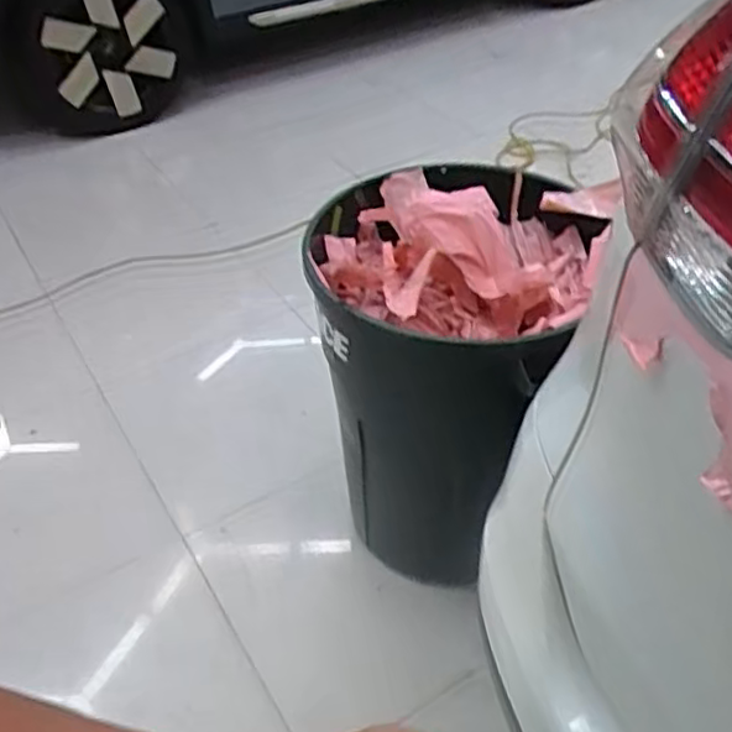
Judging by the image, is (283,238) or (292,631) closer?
(292,631)

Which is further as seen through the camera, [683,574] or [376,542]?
[376,542]

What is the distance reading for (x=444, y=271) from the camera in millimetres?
1264

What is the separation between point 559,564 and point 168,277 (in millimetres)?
2135

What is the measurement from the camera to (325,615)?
5.671ft

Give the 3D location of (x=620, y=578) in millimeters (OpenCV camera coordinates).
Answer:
(243, 203, 747)

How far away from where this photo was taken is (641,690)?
2.392 feet

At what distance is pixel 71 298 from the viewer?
275.4 centimetres

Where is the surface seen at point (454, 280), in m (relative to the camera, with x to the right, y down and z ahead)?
(0.144, -0.140, 1.273)

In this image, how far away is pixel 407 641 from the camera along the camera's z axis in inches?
65.55

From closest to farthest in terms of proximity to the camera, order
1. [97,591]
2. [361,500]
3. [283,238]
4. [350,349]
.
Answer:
[350,349], [361,500], [97,591], [283,238]

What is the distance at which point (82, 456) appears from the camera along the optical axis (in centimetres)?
200.1

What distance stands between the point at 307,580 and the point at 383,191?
879mm

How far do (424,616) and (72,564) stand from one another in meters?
0.822

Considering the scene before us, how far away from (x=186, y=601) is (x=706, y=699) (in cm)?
133.2

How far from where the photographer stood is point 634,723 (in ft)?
2.401

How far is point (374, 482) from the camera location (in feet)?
5.028

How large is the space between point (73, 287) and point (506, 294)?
195.4 centimetres

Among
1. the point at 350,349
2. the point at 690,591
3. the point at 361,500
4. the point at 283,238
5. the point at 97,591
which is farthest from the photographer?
the point at 283,238

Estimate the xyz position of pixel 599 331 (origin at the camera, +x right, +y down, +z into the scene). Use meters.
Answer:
(0.216, -0.032, 0.724)

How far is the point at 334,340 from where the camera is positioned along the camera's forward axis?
1.252m

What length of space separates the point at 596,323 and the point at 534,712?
0.441 metres

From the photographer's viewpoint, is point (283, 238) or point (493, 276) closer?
point (493, 276)
